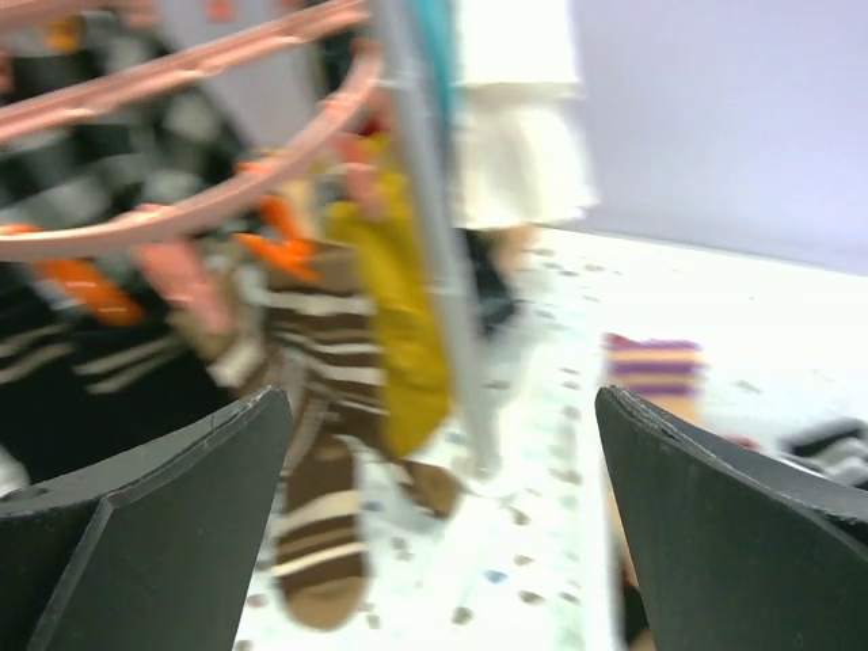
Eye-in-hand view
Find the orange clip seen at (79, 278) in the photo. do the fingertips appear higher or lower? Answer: In the photo, the fingertips appear lower than the orange clip seen at (79, 278).
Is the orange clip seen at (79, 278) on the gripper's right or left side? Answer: My answer: left.
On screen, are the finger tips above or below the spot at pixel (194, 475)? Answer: The finger tips appear above the spot at pixel (194, 475) in the camera image.
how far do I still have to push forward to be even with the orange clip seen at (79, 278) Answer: 0.126 m along the approach axis.
